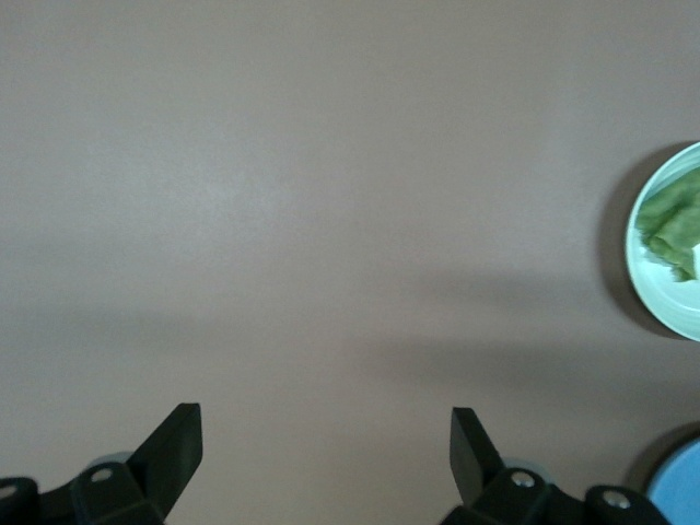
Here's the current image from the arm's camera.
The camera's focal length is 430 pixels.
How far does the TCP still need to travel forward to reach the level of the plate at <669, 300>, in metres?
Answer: 0.257 m
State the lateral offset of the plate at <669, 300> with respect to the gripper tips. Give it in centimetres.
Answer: 32.6 cm right
